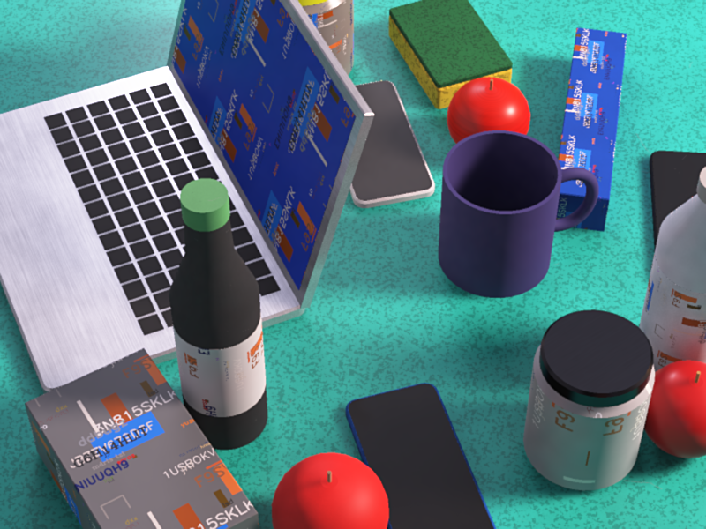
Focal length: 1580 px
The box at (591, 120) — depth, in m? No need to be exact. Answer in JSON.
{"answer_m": 1.3}
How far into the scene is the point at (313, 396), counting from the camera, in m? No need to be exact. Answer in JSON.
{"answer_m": 1.2}
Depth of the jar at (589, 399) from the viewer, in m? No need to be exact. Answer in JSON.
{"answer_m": 1.0}
